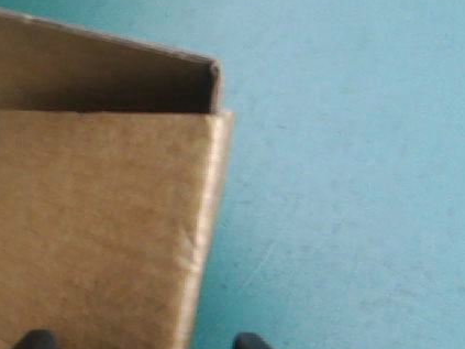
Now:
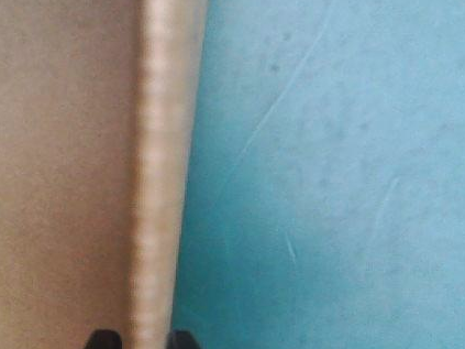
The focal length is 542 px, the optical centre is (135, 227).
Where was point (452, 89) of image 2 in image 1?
[350, 326]
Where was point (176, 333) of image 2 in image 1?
on the gripper
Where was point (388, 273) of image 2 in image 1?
out of view
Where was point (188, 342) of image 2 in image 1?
on the gripper
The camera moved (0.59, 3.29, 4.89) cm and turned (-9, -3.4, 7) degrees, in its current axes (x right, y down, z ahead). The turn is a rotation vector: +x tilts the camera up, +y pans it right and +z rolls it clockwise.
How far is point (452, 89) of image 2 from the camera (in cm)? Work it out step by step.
In image 1: (350, 326)
Lens distortion: small
With the camera's turn undone = (350, 326) rotated by (9, 3.4, -7) degrees = (391, 212)
Shift in y = 212 − 89 = 123 px
Pixels from centre = 212 − 227 = -15 px
Depth = (focal length × move down − pixels from centre × move ahead) / shift = (542 × 3.29 − (-15) × 4.89) / 123 = (1783.18 − (-73.35)) / 123 = 1856.53 / 123 = 15.1 cm
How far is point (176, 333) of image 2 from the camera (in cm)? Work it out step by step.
In image 1: it moves with the camera, so can't triangulate
Estimated depth ≈ 11.8 cm
